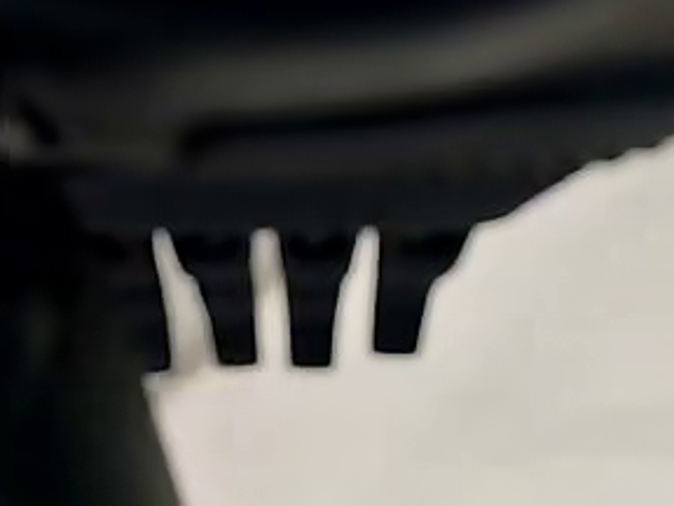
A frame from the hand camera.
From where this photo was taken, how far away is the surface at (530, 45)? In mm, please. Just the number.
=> 58
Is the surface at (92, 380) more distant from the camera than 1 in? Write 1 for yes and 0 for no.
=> 1
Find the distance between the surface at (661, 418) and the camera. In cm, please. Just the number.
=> 30.0
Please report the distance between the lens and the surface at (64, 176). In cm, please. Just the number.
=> 6.6
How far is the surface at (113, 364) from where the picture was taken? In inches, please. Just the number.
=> 2.8
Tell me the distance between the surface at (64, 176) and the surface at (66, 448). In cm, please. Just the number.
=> 2.5
